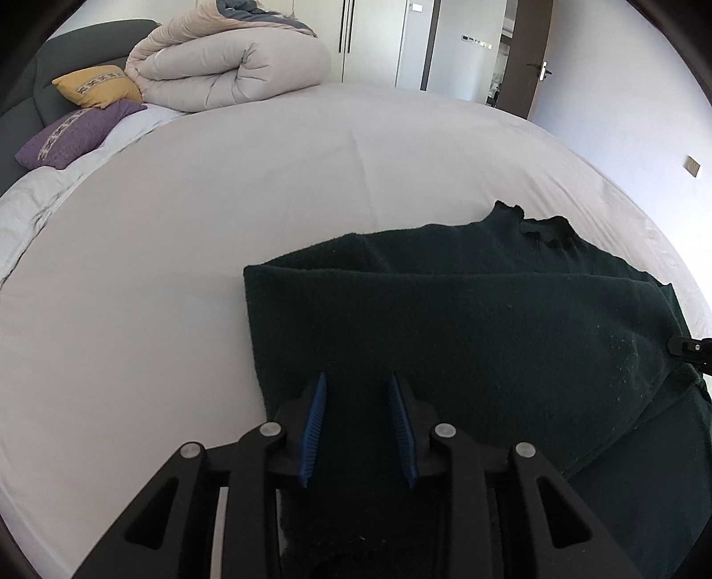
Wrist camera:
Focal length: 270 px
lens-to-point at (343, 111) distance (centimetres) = 50
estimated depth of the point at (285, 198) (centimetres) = 24
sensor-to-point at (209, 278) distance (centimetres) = 17
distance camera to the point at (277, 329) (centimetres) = 14
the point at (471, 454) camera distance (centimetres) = 6
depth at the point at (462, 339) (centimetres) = 14
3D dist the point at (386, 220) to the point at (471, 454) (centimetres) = 20
